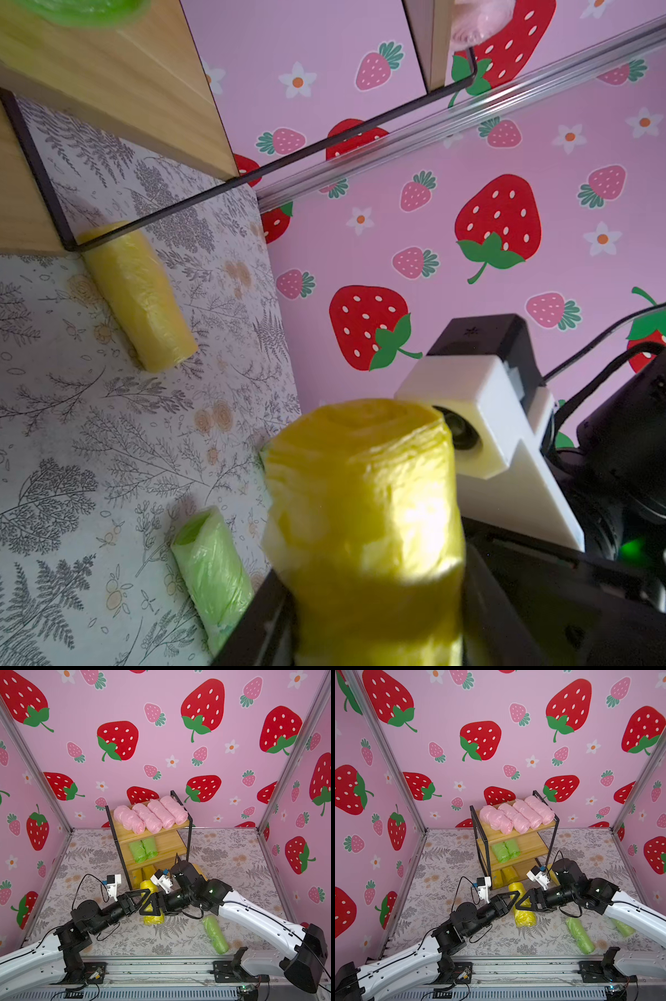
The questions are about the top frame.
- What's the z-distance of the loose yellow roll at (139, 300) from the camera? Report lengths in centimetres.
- About 37.5 cm.
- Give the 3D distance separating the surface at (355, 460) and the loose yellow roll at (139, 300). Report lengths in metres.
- About 0.360 m.
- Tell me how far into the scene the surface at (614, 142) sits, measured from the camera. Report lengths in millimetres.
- About 650 mm.
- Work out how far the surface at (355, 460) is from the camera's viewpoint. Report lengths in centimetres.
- About 6.6 cm.
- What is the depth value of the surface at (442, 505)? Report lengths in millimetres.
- About 73 mm.
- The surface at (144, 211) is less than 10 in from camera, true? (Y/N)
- N.
